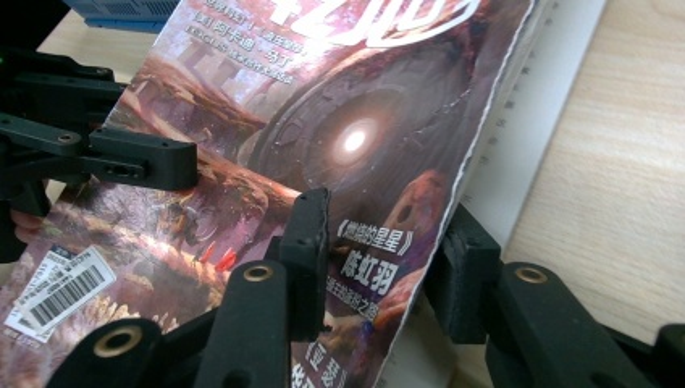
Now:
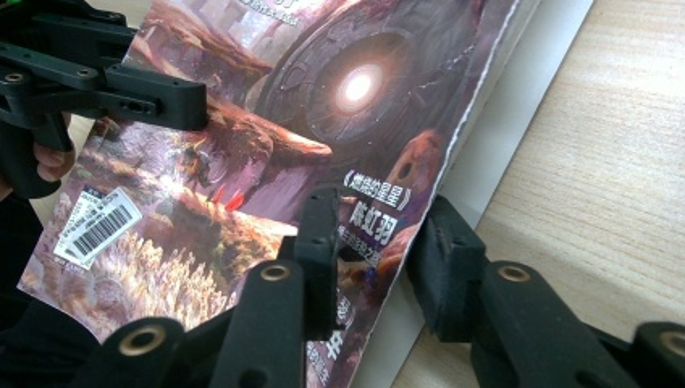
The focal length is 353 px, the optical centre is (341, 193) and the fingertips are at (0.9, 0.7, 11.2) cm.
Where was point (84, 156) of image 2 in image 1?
[56, 212]
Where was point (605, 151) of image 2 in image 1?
[608, 219]
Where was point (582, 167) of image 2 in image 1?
[587, 235]
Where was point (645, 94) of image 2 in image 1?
[640, 166]
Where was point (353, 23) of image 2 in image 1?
[348, 82]
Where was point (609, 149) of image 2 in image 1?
[612, 218]
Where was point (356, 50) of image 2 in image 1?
[352, 107]
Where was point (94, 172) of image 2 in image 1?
[65, 229]
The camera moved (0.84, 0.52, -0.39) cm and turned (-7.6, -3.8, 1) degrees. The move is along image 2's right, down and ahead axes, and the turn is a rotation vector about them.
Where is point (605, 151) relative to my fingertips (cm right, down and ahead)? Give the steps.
Same point in image 1: (608, 219)
Lens distortion: small
Corrected for the turn = (608, 219) rotated by (7.6, 3.8, -1) degrees = (647, 167)
Disparity in x = 647 - 605 = 42 px
Pixels from centre = 647 - 341 = 306 px
Depth = (focal length · move right - pixels from centre · move ahead) / disparity = (353 · 0.84 - 306 · (-0.39)) / 42 = (296.52 - (-119.34)) / 42 = 415.86 / 42 = 9.9 cm
Right of the camera = (x - centre x) · depth / focal length = (605 - 341) · 9.9 / 353 = 7.4 cm
Down from the camera = (y - centre y) · depth / focal length = (151 - 193) · 9.9 / 353 = -1.2 cm
From the fingertips = (right, down, depth) - fingertips = (7.4, -1.2, 9.9) - (0.9, 0.7, 11.2) = (6.5, -1.9, -1.3) cm
Would the fingertips close on that exact spot? no
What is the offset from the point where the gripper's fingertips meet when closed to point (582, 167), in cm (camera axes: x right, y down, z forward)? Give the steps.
Same point in image 1: (587, 235)
Lens distortion: small
Corrected for the turn = (587, 235) rotated by (7.6, 3.8, -1) degrees = (622, 184)
Disparity in x = 622 - 582 = 40 px
Pixels from centre = 622 - 341 = 281 px
Depth = (focal length · move right - pixels from centre · move ahead) / disparity = (353 · 0.84 - 281 · (-0.39)) / 40 = (296.52 - (-109.59)) / 40 = 406.11 / 40 = 10.2 cm
Right of the camera = (x - centre x) · depth / focal length = (582 - 341) · 10.2 / 353 = 7.0 cm
Down from the camera = (y - centre y) · depth / focal length = (167 - 193) · 10.2 / 353 = -0.8 cm
From the fingertips = (right, down, depth) - fingertips = (7.0, -0.8, 10.2) - (0.9, 0.7, 11.2) = (6.1, -1.5, -1.0) cm
Would the fingertips close on that exact spot? no
